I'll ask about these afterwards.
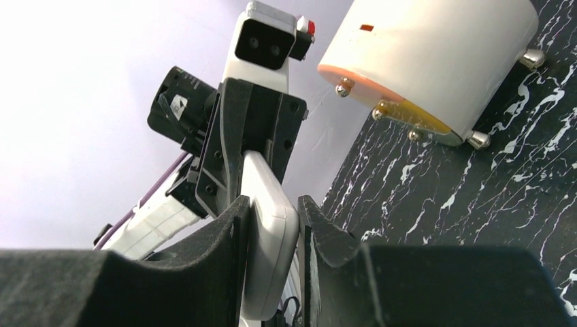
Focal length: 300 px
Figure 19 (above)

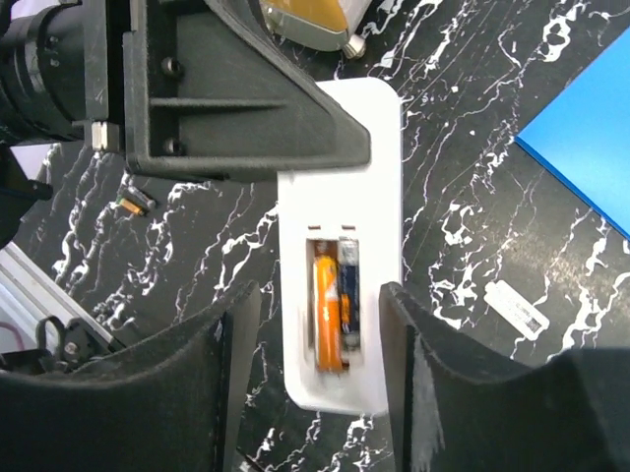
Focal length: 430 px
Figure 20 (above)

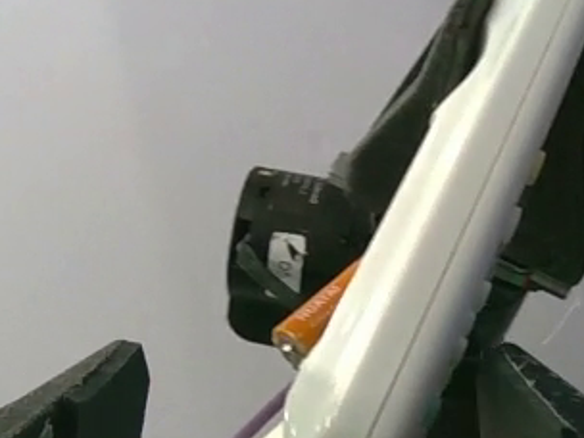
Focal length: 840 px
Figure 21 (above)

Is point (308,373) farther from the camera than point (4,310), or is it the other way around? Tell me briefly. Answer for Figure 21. The more distant is point (4,310).
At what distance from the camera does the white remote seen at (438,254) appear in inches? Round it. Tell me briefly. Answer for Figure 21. Estimated at 5 inches.
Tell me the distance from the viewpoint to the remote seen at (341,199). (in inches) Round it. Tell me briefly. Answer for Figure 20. 6 inches or so.
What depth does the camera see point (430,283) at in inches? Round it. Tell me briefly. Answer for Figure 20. 16 inches or so.
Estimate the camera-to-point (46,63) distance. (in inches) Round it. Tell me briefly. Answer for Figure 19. Approximately 25 inches.
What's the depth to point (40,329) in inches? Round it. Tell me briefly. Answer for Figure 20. It's about 23 inches away.
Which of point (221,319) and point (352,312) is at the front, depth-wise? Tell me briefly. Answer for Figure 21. That's point (352,312).
